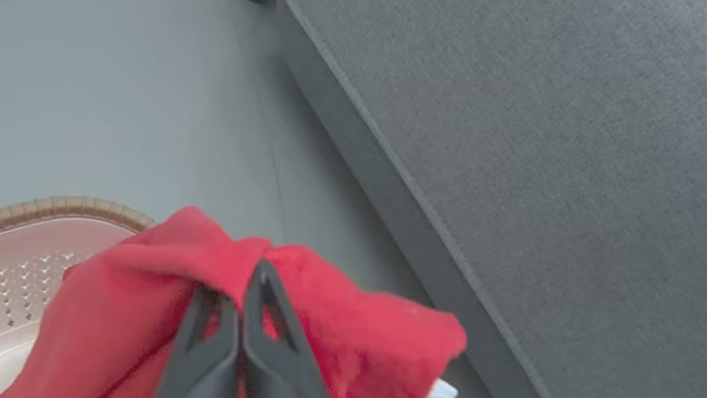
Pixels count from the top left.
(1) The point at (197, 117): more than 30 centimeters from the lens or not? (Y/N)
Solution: Y.
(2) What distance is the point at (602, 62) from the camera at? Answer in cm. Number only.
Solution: 32.3
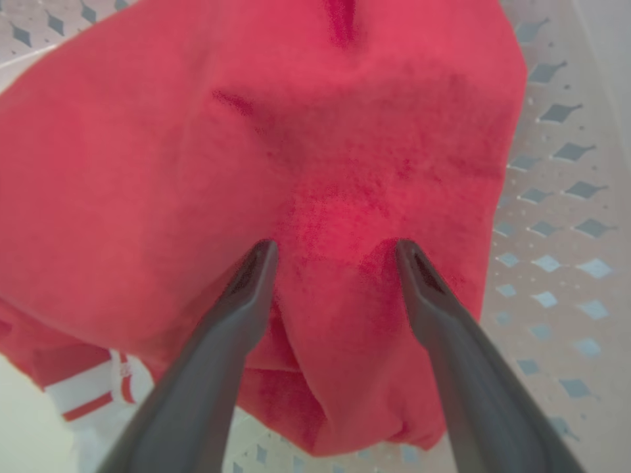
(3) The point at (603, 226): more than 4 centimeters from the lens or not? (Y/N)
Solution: Y.
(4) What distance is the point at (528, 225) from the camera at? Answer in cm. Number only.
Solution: 10.8
